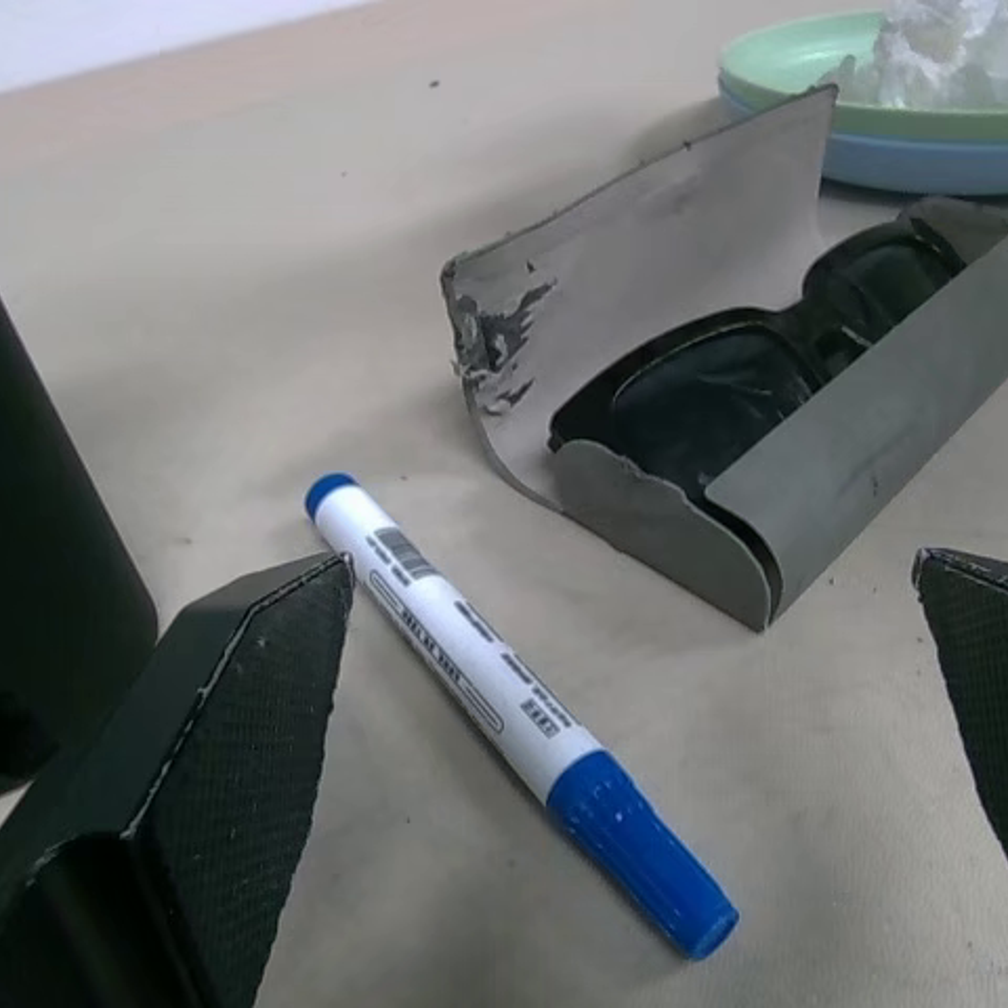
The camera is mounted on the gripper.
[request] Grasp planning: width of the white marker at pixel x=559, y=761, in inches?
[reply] Roughly 0.5 in.
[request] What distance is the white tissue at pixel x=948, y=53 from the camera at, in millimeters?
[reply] The camera is 300 mm from the white tissue at pixel x=948, y=53.
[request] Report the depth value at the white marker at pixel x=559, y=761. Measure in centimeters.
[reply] It's about 13.4 cm away.
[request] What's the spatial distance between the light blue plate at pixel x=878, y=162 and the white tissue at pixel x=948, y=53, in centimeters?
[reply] I get 5.6 cm.
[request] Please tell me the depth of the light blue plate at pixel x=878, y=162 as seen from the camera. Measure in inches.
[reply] It's roughly 11.4 in from the lens.
